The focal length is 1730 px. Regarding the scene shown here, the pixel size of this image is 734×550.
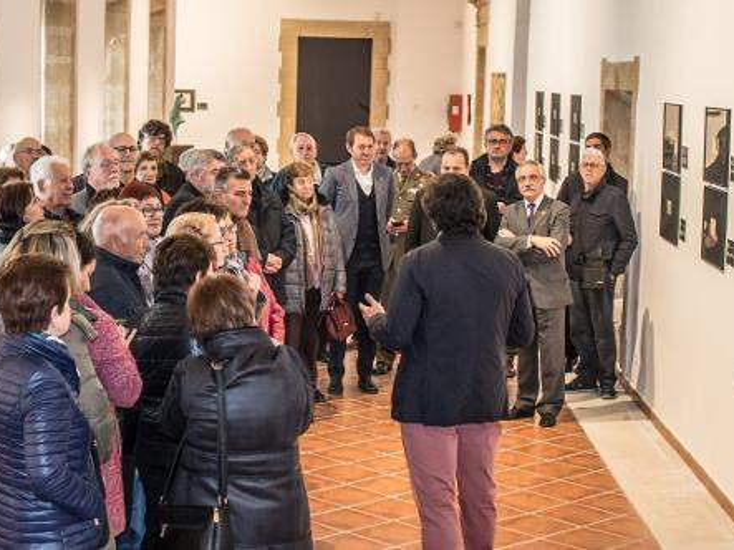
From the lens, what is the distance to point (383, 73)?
94.1ft

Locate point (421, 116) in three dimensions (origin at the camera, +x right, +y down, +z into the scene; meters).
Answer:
(0.90, -2.59, 28.44)

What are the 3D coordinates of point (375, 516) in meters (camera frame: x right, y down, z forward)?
(0.04, 1.25, 9.00)

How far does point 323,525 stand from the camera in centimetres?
874

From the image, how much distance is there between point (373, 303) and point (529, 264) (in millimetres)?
4201

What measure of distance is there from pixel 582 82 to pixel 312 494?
722cm

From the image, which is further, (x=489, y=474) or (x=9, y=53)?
(x=9, y=53)

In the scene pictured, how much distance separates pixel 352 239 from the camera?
1210 cm

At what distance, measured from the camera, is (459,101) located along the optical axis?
28.2 metres

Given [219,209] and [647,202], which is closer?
[219,209]

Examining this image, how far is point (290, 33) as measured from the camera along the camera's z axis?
2857 cm

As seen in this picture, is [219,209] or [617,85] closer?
[219,209]

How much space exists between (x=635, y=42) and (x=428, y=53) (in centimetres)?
1583

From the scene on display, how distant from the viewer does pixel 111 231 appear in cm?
708

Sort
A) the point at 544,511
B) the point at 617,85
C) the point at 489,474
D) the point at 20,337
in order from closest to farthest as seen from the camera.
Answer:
1. the point at 20,337
2. the point at 489,474
3. the point at 544,511
4. the point at 617,85

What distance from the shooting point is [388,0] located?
28.6 metres

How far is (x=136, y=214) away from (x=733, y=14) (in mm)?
3913

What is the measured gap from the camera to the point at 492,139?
13562 millimetres

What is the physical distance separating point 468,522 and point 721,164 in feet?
10.4

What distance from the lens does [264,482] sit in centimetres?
561

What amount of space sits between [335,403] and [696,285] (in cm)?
296

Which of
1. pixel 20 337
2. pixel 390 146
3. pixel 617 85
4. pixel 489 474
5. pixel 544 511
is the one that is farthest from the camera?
pixel 390 146

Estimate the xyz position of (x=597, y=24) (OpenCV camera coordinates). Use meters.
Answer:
(1.97, -2.14, 14.86)
